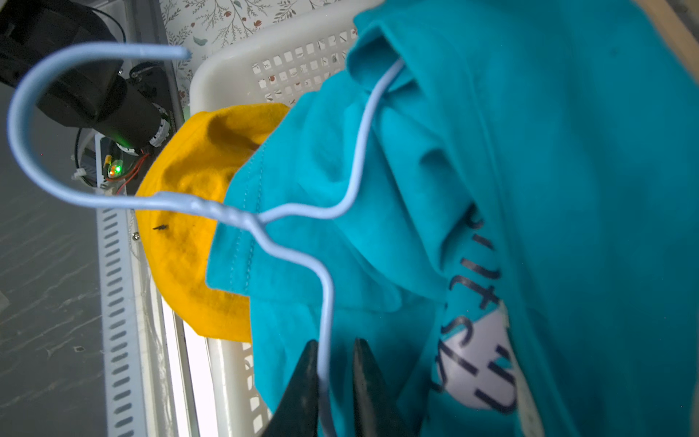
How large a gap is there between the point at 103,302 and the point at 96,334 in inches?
1.20

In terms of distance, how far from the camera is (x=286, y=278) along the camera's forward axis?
0.10 meters

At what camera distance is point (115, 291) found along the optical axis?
0.897ft

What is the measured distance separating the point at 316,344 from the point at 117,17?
593 mm

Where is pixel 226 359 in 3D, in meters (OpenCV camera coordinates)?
(-0.064, 0.077, 0.140)

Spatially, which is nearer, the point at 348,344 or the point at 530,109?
the point at 530,109

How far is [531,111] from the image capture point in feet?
0.21

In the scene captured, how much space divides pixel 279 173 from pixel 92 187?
35.5 cm

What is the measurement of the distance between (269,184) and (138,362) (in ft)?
0.89

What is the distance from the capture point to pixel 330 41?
0.21 metres

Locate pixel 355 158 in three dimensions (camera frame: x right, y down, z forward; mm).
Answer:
(5, -18, 83)

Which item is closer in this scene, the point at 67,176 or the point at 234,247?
the point at 234,247

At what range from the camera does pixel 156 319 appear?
25.9 cm

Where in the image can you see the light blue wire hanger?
(325,287)

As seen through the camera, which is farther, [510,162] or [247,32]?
[247,32]

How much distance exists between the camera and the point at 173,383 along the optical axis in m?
0.24

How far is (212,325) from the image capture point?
0.14 metres

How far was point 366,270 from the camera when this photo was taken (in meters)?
0.10
